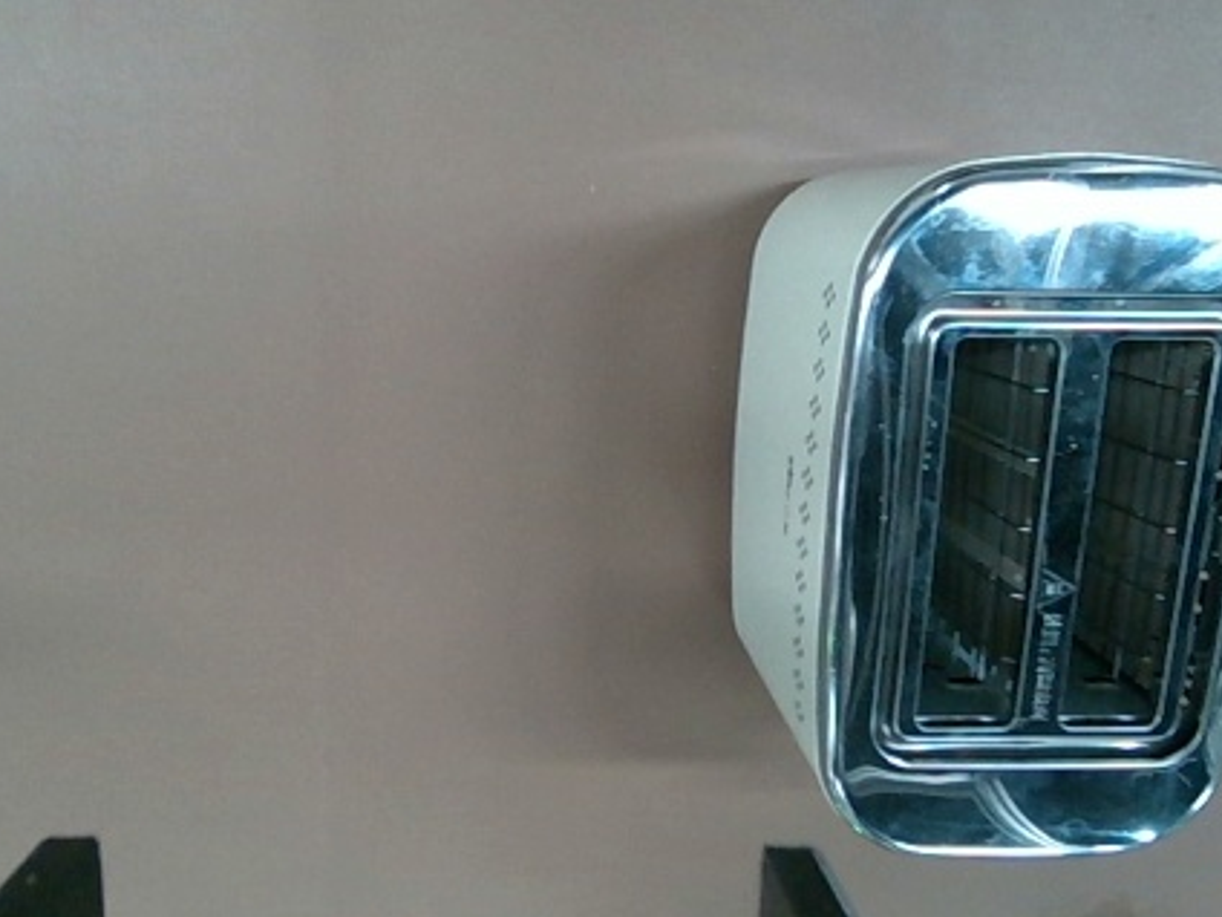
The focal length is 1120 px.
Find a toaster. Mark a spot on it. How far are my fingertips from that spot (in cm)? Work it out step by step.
Where the fingertips would meet: pixel (440, 869), depth ≈ 16.4 cm
Toaster: pixel (1015, 379), depth ≈ 38.2 cm
Ahead = object depth - fingertip depth = 38.2 - 16.4 = 21.8 cm
Right of the fingertips ≈ 18.3 cm
Down from the fingertips ≈ -8.9 cm
Total distance = sqrt(ahead^2 + right^2 + down^2) = sqrt(21.8^2 + 18.3^2 + (-8.9)^2) = 29.8 cm
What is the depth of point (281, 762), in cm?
58.3
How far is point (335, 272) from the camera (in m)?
0.527
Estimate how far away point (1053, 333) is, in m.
0.357
